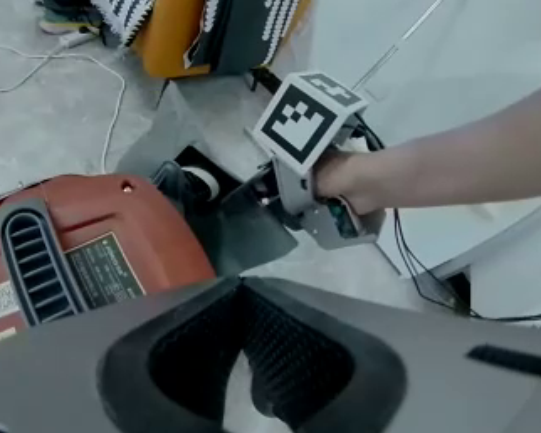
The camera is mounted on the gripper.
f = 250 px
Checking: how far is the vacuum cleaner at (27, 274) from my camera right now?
approximately 0.101 m
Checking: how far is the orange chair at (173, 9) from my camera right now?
approximately 0.476 m
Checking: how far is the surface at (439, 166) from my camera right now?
approximately 0.195 m
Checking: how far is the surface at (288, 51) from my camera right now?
approximately 1.074 m
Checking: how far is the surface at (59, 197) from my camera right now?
approximately 0.155 m
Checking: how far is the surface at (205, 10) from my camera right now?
approximately 0.499 m
